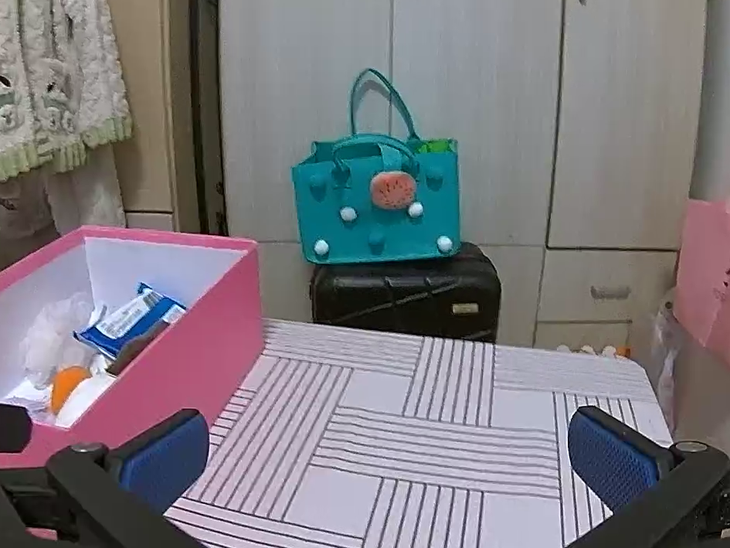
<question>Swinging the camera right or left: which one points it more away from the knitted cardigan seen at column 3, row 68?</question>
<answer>right</answer>
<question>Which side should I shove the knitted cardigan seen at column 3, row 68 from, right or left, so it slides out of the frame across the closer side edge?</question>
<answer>right</answer>
